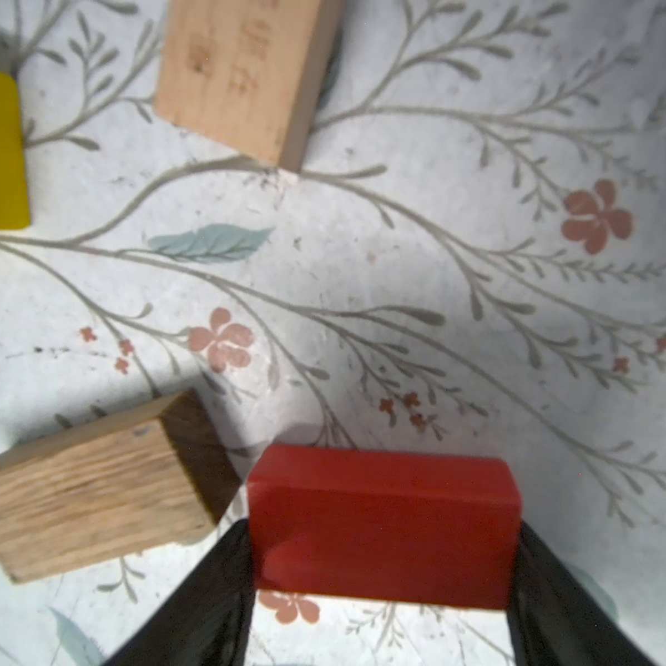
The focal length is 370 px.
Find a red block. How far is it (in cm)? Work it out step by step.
Pixel: (364, 523)
Edges: (250, 515), (516, 536)
Size in the image = sqrt((516 - 250)^2 + (536 - 515)^2) = 267 px
True size: about 5.9 cm
Distance = focal length * true size / size in the image = 370 * 5.9 / 267 = 8.2 cm
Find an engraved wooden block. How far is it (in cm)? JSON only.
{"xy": [128, 484], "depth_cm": 8.3}
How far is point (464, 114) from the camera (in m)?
0.076
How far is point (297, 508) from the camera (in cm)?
8.3
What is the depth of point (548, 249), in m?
0.081
